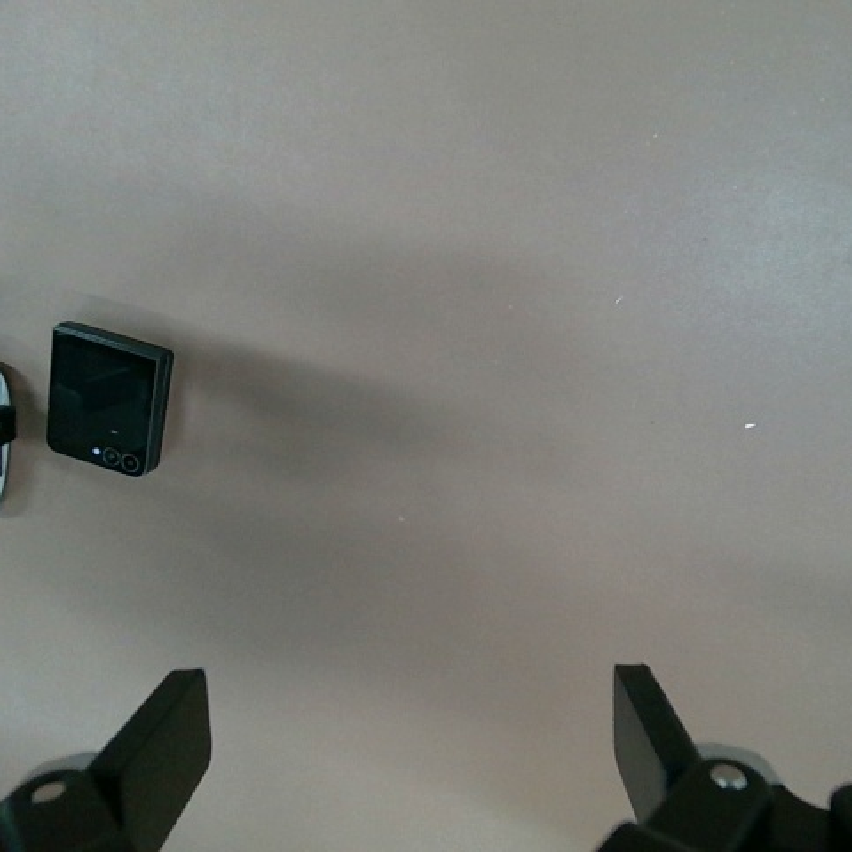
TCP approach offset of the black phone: 26.1 cm.
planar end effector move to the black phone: Left by 19.6 cm and up by 6.2 cm.
